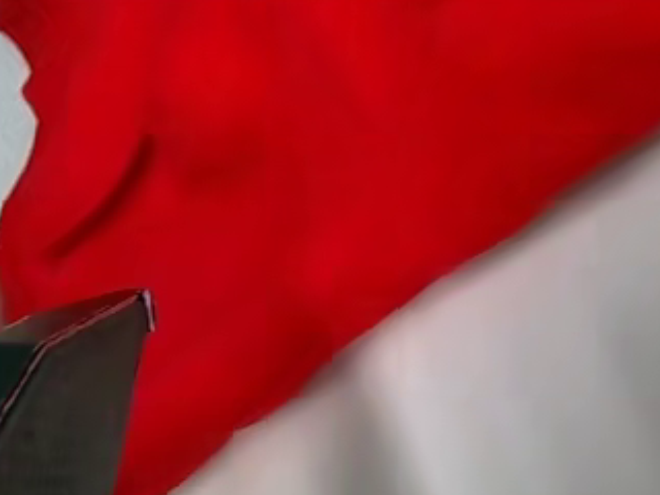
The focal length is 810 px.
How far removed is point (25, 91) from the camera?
24.4cm

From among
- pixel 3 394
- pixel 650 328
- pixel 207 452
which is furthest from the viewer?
pixel 207 452

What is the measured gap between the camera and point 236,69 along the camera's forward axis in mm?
156

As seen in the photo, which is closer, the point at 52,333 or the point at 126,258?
the point at 52,333

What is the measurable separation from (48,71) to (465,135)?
0.141m

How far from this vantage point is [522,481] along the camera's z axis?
0.405 ft

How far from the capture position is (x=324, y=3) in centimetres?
14.1

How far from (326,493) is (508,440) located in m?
0.042

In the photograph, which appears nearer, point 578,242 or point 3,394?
point 3,394

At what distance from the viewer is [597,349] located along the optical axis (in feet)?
0.381

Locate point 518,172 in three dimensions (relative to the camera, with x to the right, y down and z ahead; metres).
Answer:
(0.029, -0.011, 0.121)

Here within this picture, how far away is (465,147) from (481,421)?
0.146 feet

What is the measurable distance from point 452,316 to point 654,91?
0.050 metres

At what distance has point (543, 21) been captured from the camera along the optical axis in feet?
0.384

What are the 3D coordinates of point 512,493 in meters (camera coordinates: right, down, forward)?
(0.029, 0.038, 0.125)

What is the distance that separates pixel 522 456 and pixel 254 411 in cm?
5.4

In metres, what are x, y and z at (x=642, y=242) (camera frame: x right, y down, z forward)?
(0.045, -0.001, 0.112)

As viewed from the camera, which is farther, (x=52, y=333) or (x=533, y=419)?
(x=533, y=419)

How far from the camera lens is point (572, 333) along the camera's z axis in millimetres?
120

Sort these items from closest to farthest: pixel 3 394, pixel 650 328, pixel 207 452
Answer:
pixel 3 394 → pixel 650 328 → pixel 207 452

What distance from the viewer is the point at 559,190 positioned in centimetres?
12.0

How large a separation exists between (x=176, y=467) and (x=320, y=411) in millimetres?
31

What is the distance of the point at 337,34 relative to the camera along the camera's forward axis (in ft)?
0.456
